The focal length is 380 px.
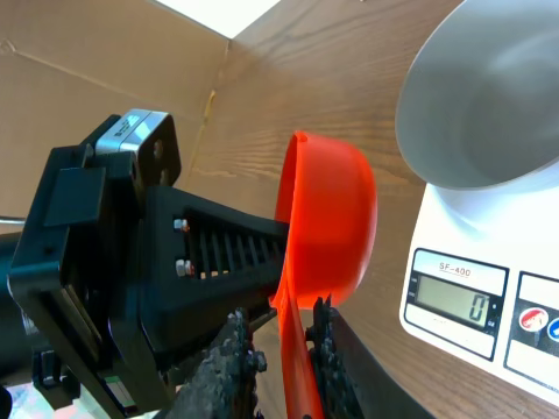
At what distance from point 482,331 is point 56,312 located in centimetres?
22.7

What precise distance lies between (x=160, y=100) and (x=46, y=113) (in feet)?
0.78

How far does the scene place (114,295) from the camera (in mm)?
112

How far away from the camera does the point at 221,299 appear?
12.1cm

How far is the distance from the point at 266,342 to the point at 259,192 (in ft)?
0.73

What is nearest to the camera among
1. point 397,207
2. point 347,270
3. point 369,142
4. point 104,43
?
point 347,270

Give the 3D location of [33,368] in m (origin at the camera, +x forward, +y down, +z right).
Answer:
(0.118, 0.051, -0.079)

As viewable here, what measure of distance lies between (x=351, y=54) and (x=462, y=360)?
1.161 ft

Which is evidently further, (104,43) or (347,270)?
(104,43)

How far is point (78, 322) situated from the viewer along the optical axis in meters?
0.10

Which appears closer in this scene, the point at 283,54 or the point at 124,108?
the point at 283,54

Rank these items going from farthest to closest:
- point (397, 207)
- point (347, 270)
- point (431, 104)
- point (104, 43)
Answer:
point (104, 43) > point (397, 207) > point (431, 104) > point (347, 270)

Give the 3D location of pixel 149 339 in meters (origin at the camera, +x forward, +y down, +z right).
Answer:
(0.111, 0.038, -0.038)

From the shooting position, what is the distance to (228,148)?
0.73 metres

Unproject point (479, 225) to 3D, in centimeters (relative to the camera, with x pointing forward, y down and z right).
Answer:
(22.6, 0.9, 11.8)

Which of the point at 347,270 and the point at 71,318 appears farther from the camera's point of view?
the point at 347,270

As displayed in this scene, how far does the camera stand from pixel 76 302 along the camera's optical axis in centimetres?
9.8

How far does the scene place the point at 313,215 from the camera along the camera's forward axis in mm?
118

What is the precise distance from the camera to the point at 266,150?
58.5 centimetres

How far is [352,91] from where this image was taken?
435mm

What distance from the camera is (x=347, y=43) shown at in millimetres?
469

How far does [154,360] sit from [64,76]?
0.84 meters
